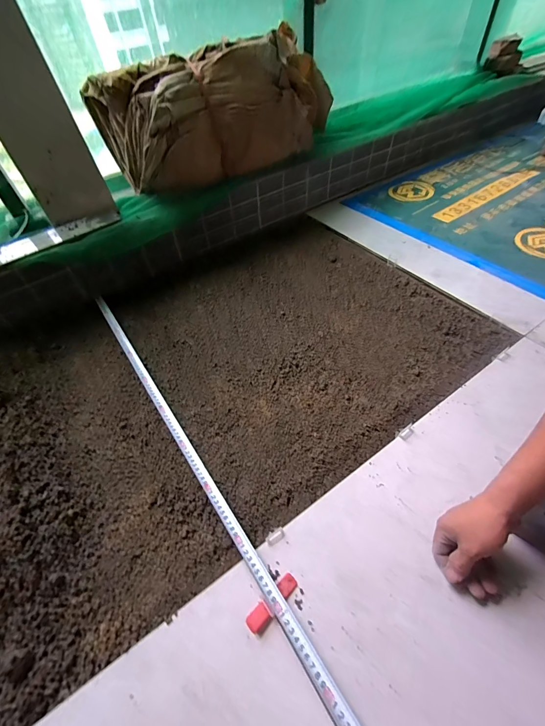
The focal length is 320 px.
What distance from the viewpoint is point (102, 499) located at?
56.5 centimetres

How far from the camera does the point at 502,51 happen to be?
1.436m

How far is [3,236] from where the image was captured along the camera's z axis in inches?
34.03

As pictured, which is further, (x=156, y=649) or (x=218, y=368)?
(x=218, y=368)

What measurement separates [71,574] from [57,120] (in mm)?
918

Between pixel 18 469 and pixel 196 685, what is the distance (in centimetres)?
44.5

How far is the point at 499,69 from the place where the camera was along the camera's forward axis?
1.490 m

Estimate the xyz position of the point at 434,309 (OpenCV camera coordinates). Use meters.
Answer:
(0.409, -0.134, 0.800)

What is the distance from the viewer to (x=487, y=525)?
1.314 ft

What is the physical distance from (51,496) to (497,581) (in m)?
0.701

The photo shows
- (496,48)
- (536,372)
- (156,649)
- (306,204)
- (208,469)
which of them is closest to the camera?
(156,649)

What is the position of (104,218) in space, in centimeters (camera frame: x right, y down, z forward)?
(-44.3, -38.4, 84.0)

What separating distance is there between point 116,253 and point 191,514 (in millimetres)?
698

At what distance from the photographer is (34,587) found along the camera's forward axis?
46.3 cm

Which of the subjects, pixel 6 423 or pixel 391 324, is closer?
pixel 6 423

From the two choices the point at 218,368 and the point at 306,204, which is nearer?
the point at 218,368

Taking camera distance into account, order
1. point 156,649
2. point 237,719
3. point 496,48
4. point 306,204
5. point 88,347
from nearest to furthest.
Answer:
point 237,719, point 156,649, point 88,347, point 306,204, point 496,48

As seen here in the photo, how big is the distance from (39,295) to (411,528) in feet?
3.244

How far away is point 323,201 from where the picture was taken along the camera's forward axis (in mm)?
1173

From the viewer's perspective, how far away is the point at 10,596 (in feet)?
1.510

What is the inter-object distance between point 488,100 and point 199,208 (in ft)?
4.643

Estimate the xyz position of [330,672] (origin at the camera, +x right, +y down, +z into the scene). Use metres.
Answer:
(0.072, 0.385, 0.395)

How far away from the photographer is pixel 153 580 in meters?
0.484
